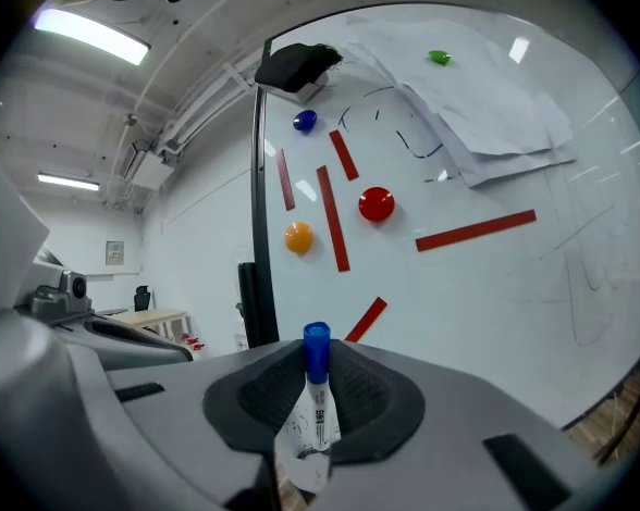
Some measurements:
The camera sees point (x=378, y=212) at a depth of 12.8 cm.
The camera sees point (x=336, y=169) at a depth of 15.0 cm.
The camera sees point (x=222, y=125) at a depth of 169.7 cm.
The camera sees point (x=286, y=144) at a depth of 17.3 cm.
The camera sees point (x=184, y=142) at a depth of 147.0 cm.
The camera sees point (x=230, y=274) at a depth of 144.8 cm.
